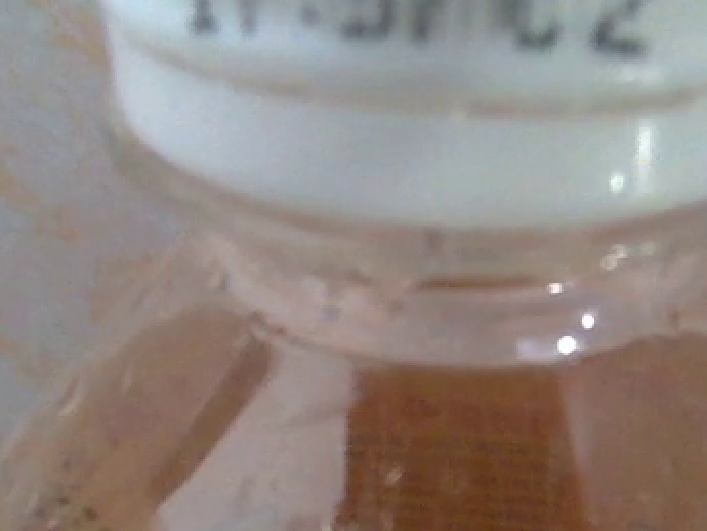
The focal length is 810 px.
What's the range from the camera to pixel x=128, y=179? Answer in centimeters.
The camera sees pixel x=128, y=179 at a depth of 39.0 centimeters.
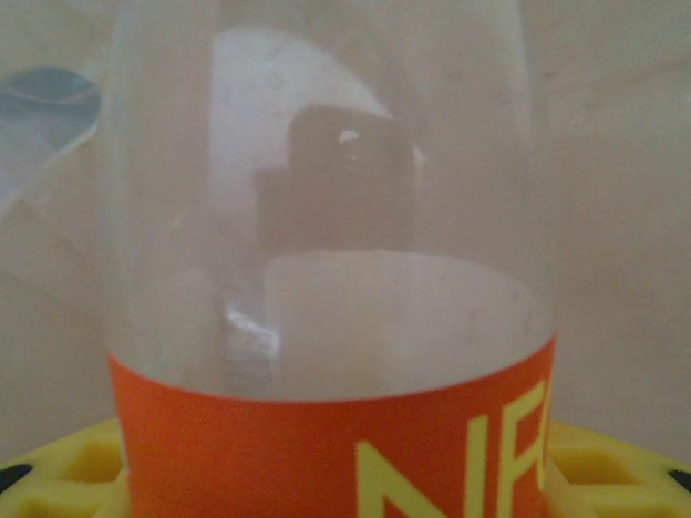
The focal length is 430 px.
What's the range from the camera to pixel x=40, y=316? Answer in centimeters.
The camera sees pixel x=40, y=316 at a depth of 15.4 centimeters.
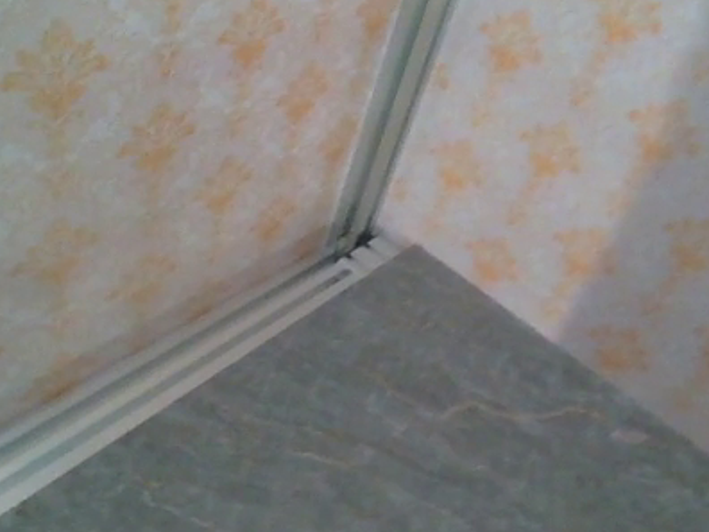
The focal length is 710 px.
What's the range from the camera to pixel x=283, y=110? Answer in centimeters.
The camera sees pixel x=283, y=110 at a depth of 55.4 centimeters.
